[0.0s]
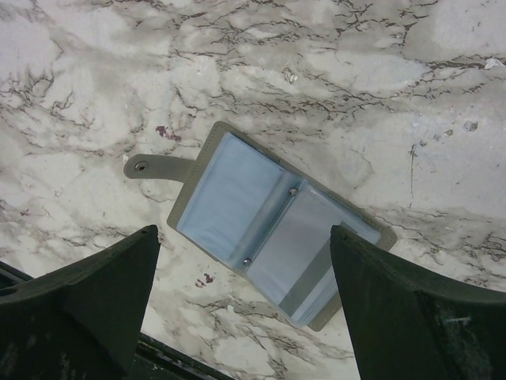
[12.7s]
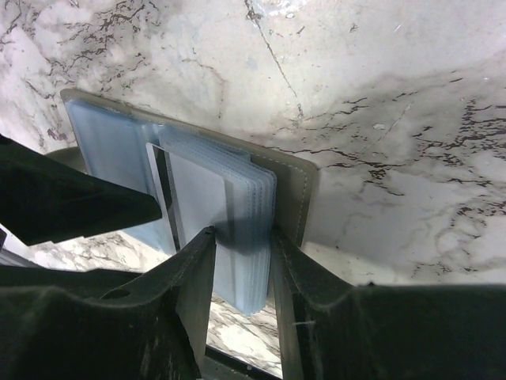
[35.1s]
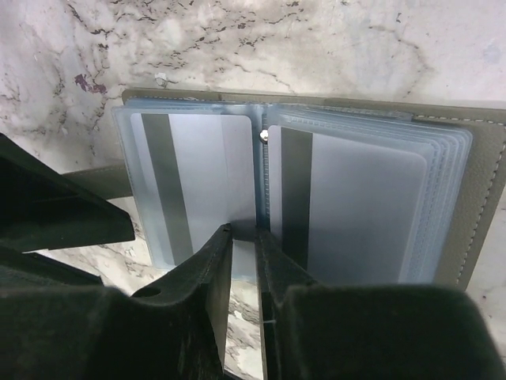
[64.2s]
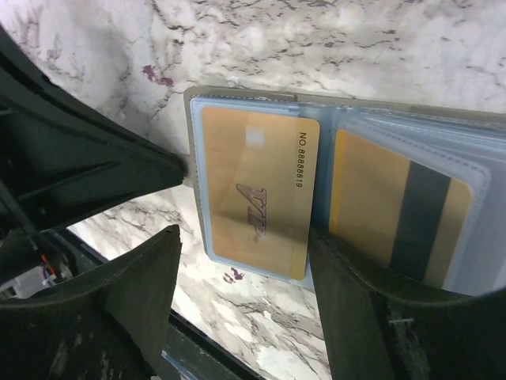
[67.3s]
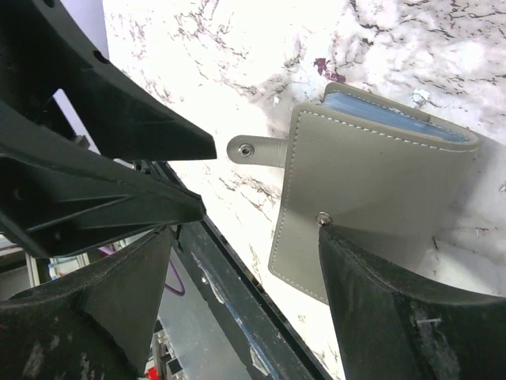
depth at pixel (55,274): 247.6cm
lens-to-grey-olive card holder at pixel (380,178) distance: 12.6cm
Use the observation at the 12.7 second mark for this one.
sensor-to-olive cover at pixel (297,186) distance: 13.2cm
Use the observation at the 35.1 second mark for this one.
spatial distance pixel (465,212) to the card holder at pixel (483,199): 0.7cm
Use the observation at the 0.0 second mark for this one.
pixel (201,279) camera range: 28.2cm
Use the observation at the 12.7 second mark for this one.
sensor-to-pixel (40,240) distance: 17.0cm
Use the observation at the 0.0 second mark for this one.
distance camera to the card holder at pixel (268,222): 23.8cm
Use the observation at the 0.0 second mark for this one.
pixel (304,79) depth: 21.8cm
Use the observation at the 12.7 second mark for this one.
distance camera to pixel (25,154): 14.3cm
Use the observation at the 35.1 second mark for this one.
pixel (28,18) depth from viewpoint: 17.1cm
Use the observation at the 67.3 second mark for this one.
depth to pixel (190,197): 15.3cm
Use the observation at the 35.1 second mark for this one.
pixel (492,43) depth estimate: 8.3cm
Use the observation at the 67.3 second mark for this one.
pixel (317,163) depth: 13.7cm
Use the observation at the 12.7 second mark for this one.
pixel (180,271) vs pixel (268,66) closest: pixel (180,271)
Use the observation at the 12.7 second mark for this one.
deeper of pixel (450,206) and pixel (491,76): pixel (450,206)
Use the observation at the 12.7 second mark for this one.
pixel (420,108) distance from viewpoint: 9.4cm
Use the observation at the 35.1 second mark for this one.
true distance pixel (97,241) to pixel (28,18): 13.0cm
